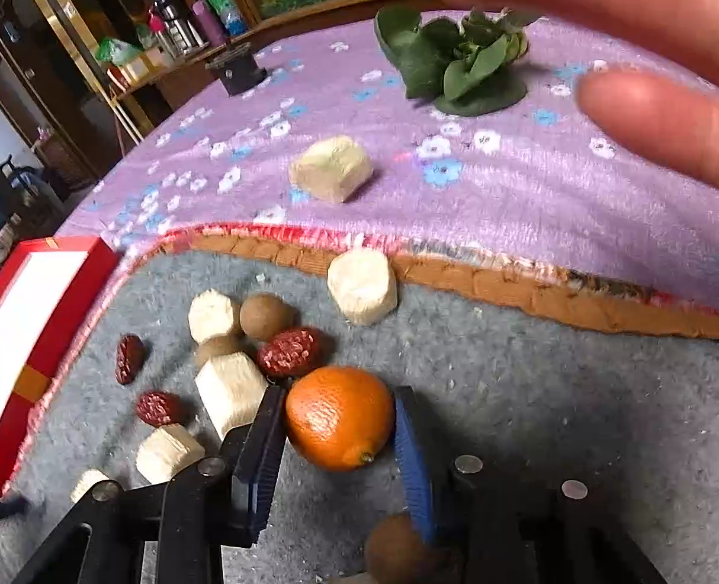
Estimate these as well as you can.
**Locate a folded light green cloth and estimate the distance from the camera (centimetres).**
No folded light green cloth in view, so I can't say.

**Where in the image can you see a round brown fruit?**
(267, 315)

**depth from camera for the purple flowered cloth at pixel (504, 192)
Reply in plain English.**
The image puts the purple flowered cloth at pixel (504, 192) at a depth of 17.4 centimeters.

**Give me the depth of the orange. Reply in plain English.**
The z-distance from the camera to the orange is 10.2 centimeters.

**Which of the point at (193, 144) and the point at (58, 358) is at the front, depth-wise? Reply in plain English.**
The point at (193, 144) and the point at (58, 358) differ in depth, and the closer of them is the point at (58, 358).

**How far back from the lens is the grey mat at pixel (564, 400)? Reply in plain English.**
The distance from the camera to the grey mat at pixel (564, 400) comes out to 10.6 centimeters.

